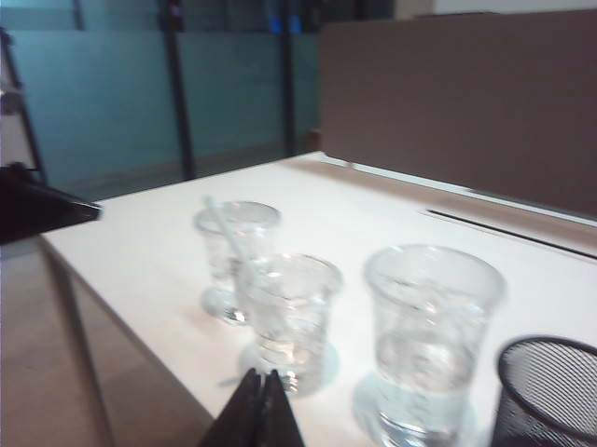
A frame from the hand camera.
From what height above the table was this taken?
Approximately 29.5 cm.
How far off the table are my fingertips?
Approximately 22.4 cm.
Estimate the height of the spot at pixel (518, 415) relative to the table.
Approximately 8.3 cm.
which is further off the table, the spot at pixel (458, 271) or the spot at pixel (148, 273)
The spot at pixel (458, 271).
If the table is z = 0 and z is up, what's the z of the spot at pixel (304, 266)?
Approximately 11.0 cm.
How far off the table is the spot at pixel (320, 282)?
Approximately 10.9 cm.
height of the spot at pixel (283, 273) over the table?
Approximately 10.7 cm.
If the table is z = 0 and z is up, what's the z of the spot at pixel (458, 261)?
Approximately 14.9 cm.
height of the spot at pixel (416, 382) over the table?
Approximately 8.1 cm.
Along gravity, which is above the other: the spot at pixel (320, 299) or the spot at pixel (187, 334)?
The spot at pixel (320, 299).
